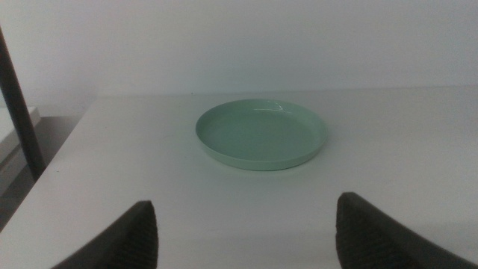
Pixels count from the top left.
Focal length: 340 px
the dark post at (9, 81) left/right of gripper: left
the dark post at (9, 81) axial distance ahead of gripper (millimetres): 288
